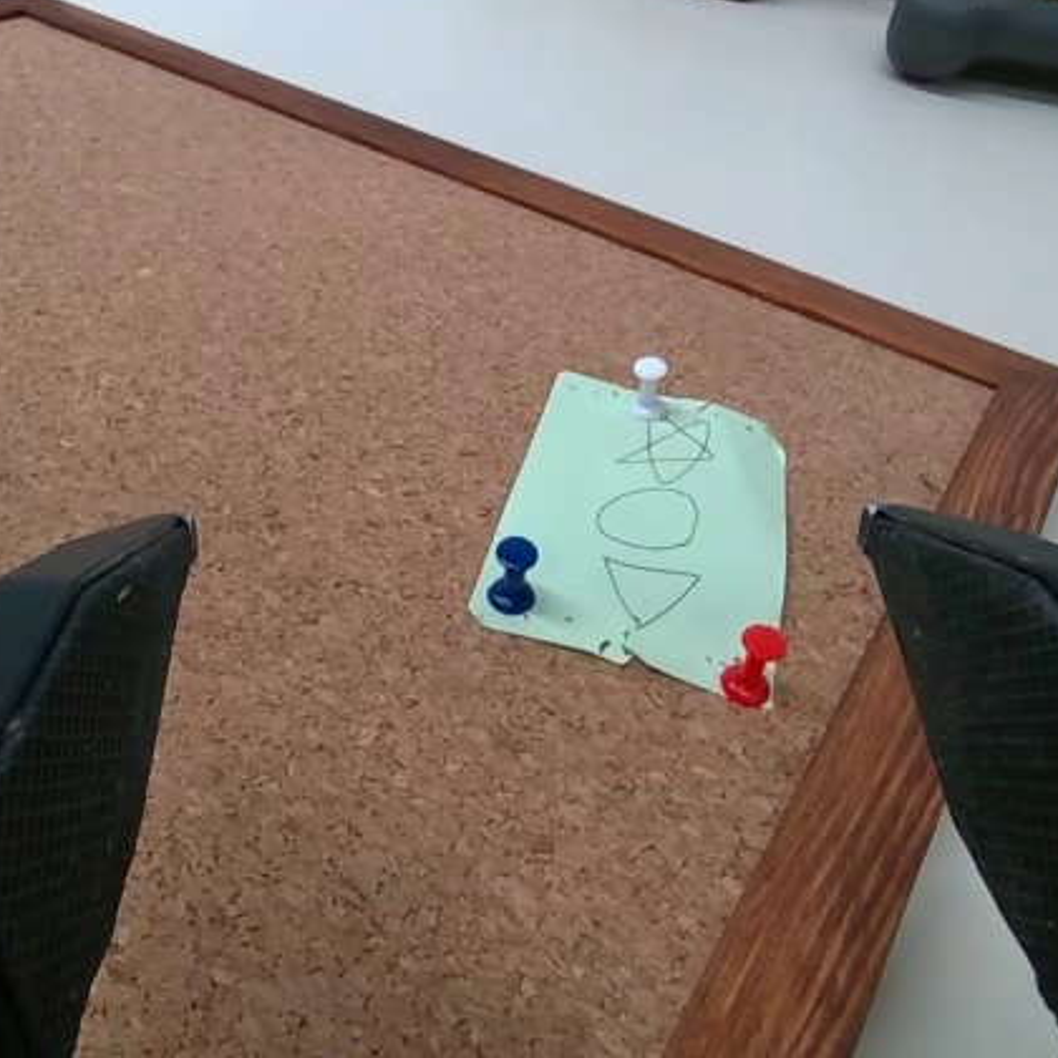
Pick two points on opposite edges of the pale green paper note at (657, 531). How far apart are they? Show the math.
Real size ≈ 5.0 cm
Edges: (512, 490), (783, 567)
Size in pixels = √((783 − 512)² + (567 − 490)²) = 282 px
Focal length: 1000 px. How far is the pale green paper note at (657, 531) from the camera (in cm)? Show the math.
Distance from the camera = focal length × real size ÷ size in pixels = 1000 × 5.0 ÷ 282 = 17.7 cm
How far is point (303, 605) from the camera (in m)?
0.160
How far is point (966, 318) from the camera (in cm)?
27.5
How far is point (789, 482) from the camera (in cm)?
19.5
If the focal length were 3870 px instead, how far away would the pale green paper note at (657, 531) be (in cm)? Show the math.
Distance from the camera = focal length × real size ÷ size in pixels = 3870 × 5.0 ÷ 282 = 68.6 cm
